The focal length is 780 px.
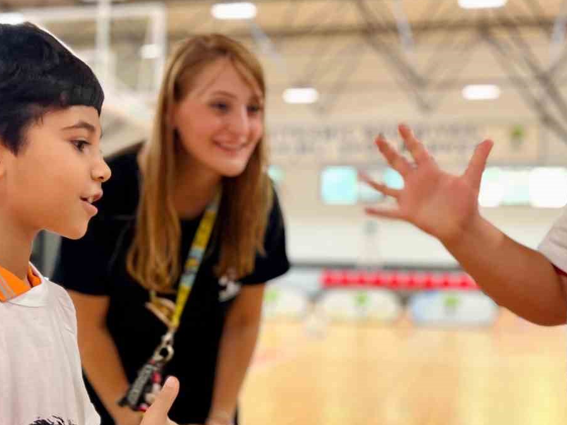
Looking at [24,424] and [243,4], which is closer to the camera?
[24,424]

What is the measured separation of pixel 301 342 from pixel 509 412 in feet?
16.0

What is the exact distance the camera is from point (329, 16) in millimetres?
14527

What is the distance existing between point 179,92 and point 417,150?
2.50 feet

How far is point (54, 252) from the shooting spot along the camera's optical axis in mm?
3433

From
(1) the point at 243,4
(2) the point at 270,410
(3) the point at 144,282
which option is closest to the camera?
(3) the point at 144,282

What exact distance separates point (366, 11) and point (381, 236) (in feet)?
14.4

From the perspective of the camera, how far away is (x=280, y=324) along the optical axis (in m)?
12.9

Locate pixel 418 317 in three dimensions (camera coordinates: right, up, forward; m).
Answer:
(2.42, -1.87, 13.85)

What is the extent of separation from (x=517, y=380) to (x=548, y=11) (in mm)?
8521

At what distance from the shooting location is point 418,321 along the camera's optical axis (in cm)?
1369

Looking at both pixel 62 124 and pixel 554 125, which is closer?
pixel 62 124

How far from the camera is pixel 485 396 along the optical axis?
6524 millimetres

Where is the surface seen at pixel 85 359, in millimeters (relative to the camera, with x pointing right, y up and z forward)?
(-434, -322, 1758)

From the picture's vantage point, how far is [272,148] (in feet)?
46.8

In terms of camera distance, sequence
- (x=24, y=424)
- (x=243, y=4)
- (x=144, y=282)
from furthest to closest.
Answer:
(x=243, y=4), (x=144, y=282), (x=24, y=424)

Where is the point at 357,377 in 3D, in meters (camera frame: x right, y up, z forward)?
(0.72, -1.60, 7.54)

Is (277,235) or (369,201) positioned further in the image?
(369,201)

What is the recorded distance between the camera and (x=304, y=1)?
45.1ft

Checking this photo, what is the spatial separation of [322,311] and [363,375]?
5622 mm

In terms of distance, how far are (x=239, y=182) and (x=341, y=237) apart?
13.8 meters

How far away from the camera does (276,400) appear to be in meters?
6.36

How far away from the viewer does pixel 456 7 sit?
45.3 ft
